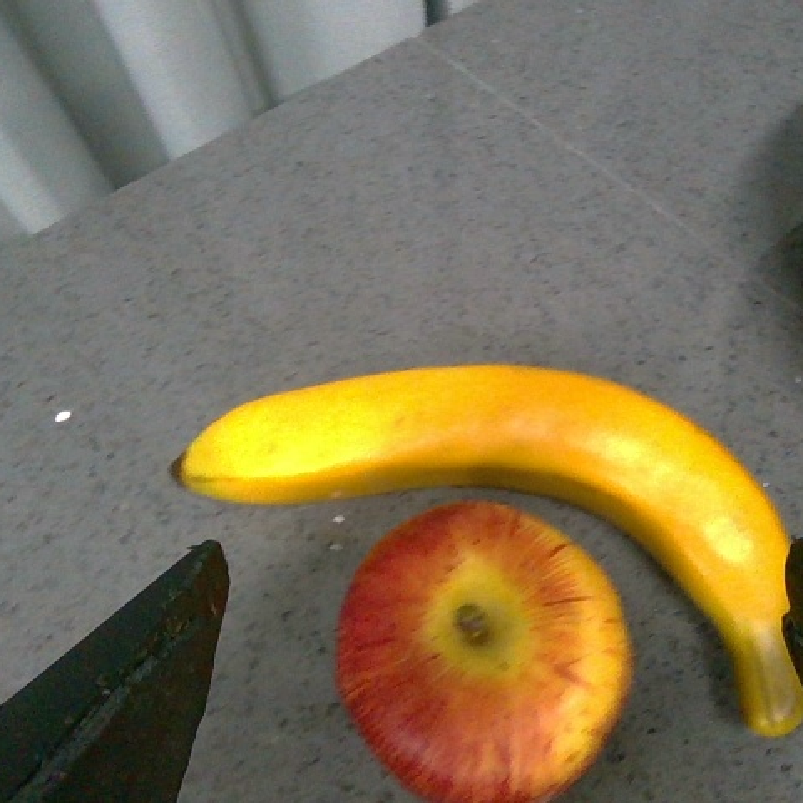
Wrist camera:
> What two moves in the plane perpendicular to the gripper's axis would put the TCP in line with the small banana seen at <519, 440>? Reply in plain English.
Go 1.5cm to the right and 3.3cm down.
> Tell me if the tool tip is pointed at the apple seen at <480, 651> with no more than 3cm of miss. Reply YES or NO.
NO
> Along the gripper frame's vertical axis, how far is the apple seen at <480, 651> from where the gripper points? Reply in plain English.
It's 4.2cm down.
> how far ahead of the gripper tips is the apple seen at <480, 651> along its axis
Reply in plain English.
Approximately 1.7cm.
